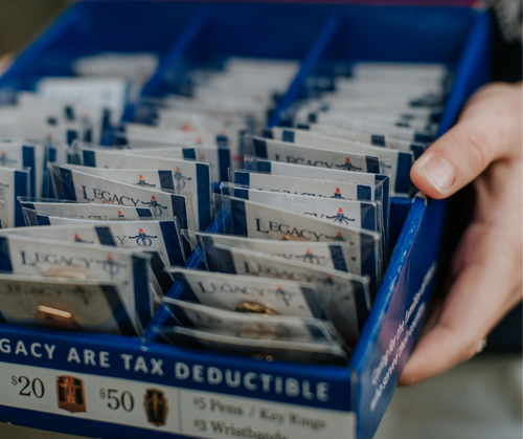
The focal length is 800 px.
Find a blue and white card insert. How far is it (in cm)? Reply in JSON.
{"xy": [326, 281], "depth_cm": 29.9}
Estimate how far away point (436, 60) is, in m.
0.540
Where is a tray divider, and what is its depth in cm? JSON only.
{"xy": [307, 67], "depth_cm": 49.1}
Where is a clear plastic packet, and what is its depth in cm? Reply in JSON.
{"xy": [255, 347], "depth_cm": 28.3}
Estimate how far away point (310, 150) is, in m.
0.367
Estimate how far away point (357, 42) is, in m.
0.551
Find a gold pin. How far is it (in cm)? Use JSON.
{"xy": [57, 317], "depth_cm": 30.5}
